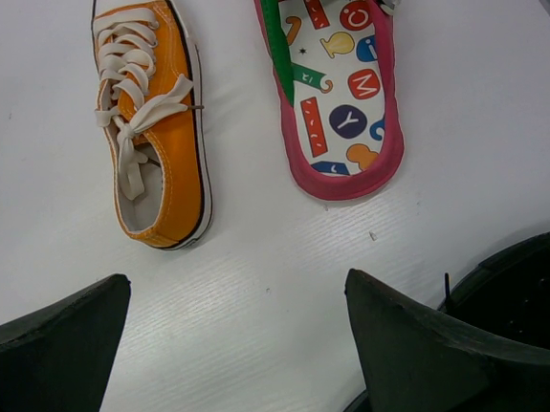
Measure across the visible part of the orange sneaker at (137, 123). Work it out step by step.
Physical size: about 7.9 cm
Edges: (103, 127), (201, 118)
Size in the image = sqrt((201 - 103)^2 + (127 - 118)^2) = 98 px
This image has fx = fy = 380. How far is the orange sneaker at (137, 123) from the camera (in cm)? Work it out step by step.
Depth = focal length * physical size / size in the image = 380 * 7.9 / 98 = 30.6 cm
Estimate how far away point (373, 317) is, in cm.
11.6
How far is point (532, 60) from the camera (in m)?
0.28
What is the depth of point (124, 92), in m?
0.27
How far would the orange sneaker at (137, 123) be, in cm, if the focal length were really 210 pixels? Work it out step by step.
Depth = focal length * physical size / size in the image = 210 * 7.9 / 98 = 16.9 cm
